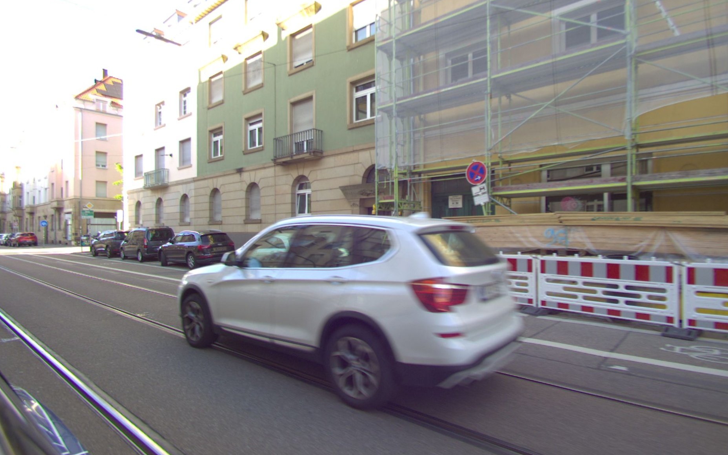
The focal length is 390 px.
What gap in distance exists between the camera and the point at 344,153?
1611 centimetres

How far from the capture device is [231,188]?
71.6 feet

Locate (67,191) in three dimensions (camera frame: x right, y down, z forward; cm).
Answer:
(-3409, -403, 4442)

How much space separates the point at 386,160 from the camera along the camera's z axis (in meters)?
14.8

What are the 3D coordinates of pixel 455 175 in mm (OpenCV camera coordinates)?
(3045, -1681, 13050)

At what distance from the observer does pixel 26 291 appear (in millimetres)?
10532

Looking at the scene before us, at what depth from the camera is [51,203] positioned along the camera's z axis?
4599 cm

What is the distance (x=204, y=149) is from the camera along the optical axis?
78.4 ft

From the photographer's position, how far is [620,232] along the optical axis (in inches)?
282

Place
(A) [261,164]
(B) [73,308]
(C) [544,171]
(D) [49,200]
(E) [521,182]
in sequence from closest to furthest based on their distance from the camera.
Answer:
(B) [73,308], (C) [544,171], (E) [521,182], (A) [261,164], (D) [49,200]

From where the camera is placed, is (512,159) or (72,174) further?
(72,174)

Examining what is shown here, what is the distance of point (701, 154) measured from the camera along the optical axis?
8.40 meters

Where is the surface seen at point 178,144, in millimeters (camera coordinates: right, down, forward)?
(-12497, -5467, 26162)

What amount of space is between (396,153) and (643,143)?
23.9 ft

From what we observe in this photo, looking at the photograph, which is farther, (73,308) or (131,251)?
(131,251)

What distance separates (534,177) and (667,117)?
3.22m

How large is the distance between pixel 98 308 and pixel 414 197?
9.77 meters

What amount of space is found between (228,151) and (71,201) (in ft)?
106

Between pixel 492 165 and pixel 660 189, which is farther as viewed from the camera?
pixel 492 165

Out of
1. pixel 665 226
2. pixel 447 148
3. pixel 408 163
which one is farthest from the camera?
pixel 408 163

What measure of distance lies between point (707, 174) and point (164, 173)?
93.1ft

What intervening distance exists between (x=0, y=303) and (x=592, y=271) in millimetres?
12283

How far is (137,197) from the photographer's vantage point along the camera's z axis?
30.7 m
